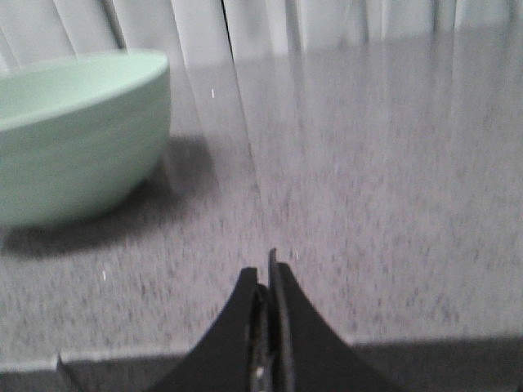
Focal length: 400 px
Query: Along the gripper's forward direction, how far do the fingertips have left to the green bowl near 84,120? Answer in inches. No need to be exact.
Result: 5 in
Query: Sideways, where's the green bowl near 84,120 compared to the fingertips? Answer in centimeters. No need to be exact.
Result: 10 cm left
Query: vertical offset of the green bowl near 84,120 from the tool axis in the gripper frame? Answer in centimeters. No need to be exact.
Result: 3 cm up
